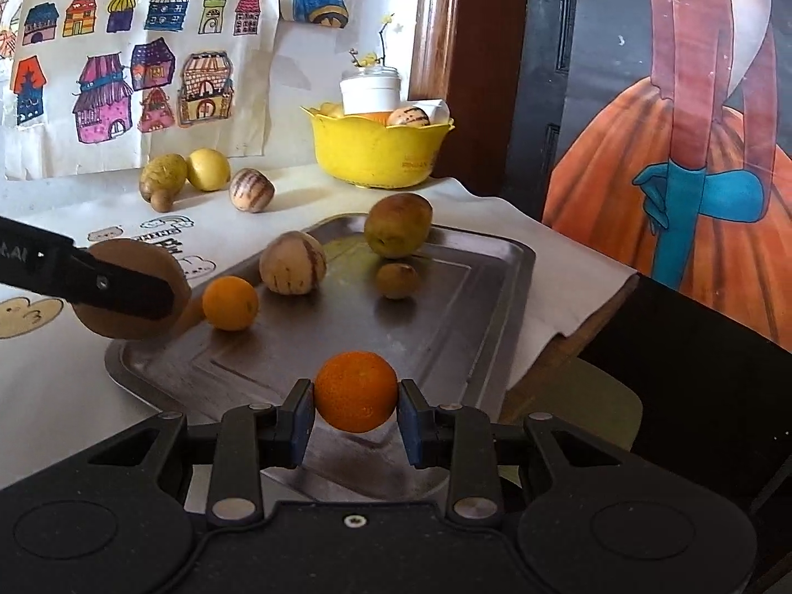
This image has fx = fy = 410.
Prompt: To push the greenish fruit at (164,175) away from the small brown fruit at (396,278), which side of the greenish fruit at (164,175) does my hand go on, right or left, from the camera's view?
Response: Right.

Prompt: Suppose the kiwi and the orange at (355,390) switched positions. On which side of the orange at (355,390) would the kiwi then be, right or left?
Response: Right.

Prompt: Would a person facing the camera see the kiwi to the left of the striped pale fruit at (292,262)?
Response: No.

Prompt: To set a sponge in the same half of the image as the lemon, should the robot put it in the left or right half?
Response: Left.

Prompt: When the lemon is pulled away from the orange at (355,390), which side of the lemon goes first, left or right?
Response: Left.

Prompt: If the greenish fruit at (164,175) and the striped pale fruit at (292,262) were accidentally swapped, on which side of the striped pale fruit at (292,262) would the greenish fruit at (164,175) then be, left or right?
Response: Right.

